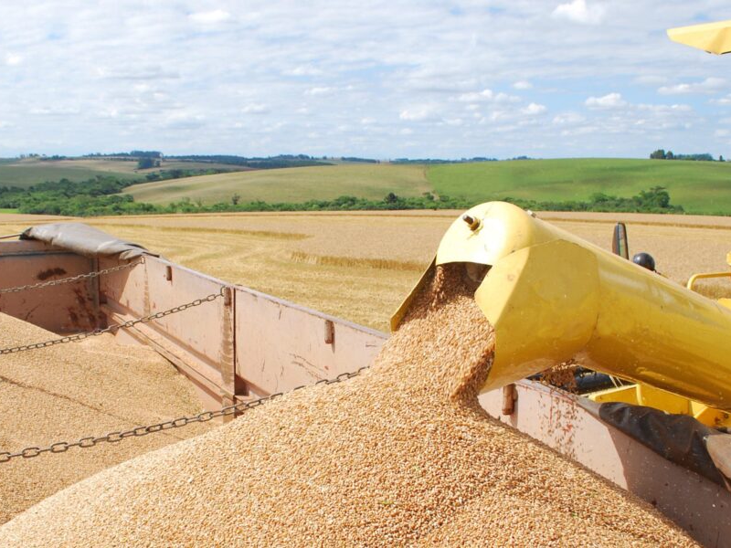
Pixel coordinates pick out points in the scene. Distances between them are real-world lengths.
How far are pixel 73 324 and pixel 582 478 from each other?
5261 millimetres

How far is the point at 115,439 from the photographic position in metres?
3.25

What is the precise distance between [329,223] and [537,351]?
2108 centimetres

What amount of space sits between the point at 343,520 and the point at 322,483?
5.1 inches

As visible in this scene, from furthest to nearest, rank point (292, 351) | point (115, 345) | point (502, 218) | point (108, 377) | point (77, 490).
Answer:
point (115, 345) → point (108, 377) → point (292, 351) → point (77, 490) → point (502, 218)

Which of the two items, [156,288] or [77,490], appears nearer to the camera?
[77,490]

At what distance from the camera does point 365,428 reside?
2137mm

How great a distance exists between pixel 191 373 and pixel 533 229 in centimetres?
337

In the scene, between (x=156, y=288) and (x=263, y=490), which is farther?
(x=156, y=288)

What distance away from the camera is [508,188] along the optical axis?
48.9m

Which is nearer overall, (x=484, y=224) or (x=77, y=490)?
(x=484, y=224)

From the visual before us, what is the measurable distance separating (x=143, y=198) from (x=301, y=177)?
12.8 metres

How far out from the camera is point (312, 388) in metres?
2.57

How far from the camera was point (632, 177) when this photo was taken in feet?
162

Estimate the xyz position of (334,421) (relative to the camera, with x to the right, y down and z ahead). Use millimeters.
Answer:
(-88, 418, 2202)

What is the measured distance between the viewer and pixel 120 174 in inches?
2863

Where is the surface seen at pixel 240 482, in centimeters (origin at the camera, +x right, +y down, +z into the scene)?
(-35, 58, 213)

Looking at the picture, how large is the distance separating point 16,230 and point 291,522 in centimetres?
1812

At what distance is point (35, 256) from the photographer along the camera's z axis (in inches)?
253

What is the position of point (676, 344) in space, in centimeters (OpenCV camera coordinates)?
(76, 17, 196)

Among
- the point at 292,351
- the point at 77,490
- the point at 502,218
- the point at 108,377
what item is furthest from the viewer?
the point at 108,377

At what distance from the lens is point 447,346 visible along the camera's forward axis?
6.88ft

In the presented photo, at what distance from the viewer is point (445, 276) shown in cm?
214
